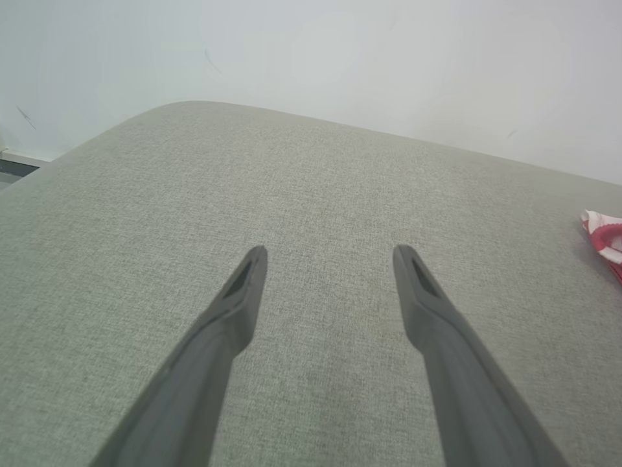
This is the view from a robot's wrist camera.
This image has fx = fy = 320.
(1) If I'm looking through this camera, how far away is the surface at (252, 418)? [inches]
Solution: 5.9 inches
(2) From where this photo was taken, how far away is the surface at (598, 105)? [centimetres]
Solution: 52.3 centimetres
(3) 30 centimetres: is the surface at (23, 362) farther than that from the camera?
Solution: no
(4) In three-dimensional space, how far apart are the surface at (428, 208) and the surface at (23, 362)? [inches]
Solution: 11.5 inches
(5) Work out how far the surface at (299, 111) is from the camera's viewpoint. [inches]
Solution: 25.0 inches
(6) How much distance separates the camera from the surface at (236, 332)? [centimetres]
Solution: 8.3 centimetres
